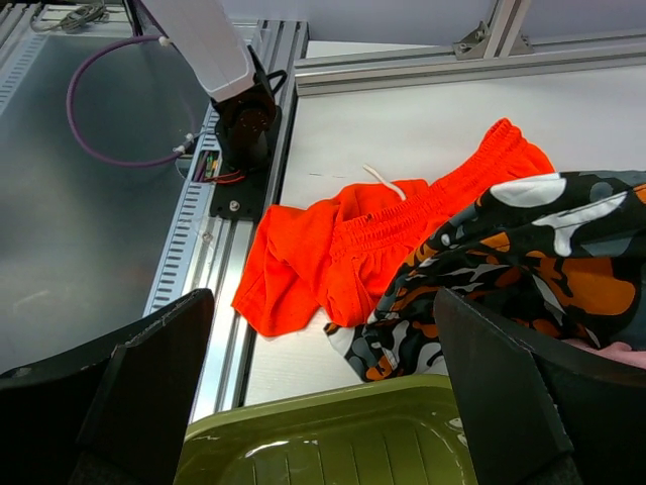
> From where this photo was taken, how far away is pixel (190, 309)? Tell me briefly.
12.6 cm.
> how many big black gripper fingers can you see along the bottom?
there are two black gripper fingers.
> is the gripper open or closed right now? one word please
open
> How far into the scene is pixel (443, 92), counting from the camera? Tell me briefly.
Depth: 61.4 cm.
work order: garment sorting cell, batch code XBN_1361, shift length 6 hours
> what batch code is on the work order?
batch code XBN_1361
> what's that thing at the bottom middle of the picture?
it's an olive green plastic bin or tray.
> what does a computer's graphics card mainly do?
it processes and renders the images shown on the screen.
